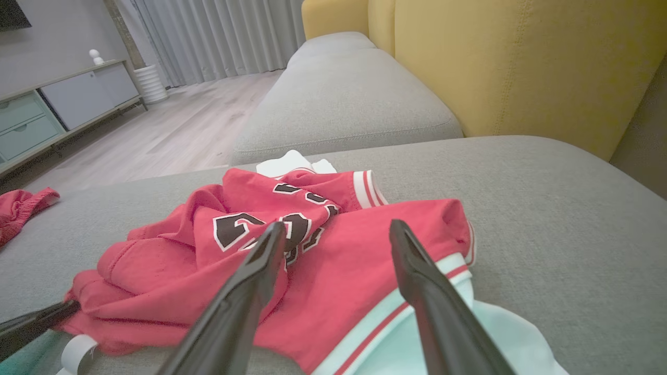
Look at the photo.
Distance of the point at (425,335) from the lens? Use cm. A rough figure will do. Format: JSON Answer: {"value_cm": 7}
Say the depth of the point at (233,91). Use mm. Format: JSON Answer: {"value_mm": 2639}
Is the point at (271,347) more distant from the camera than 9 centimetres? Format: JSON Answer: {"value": true}
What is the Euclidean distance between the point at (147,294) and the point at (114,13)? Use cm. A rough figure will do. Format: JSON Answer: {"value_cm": 364}
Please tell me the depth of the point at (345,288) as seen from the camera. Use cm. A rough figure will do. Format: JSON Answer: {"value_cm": 18}
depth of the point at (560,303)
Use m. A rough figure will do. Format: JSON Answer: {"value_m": 0.18}
